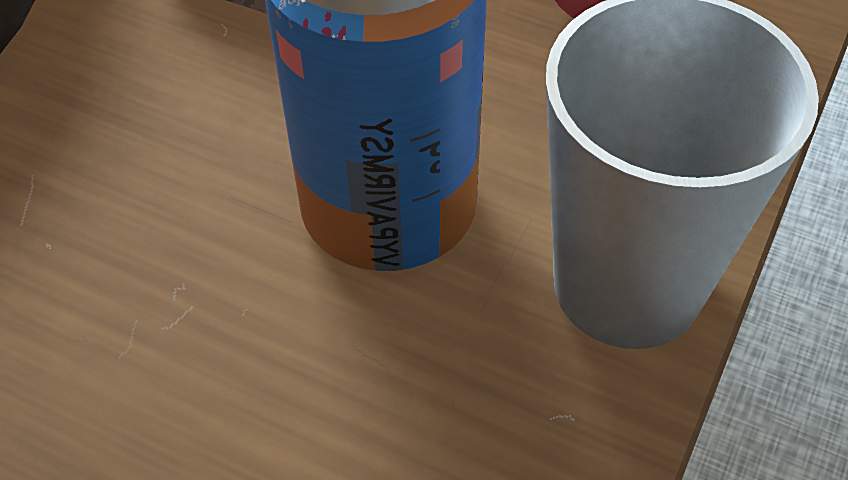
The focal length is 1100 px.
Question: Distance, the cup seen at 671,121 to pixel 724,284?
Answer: around 2.5 in

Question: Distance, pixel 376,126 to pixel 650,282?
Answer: around 3.6 in

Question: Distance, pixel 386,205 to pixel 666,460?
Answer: around 4.6 in

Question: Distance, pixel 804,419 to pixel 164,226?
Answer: around 31.8 in

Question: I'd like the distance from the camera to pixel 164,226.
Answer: around 15.4 in

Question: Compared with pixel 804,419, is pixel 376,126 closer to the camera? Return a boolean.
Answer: true

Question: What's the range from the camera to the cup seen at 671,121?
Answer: around 13.6 in

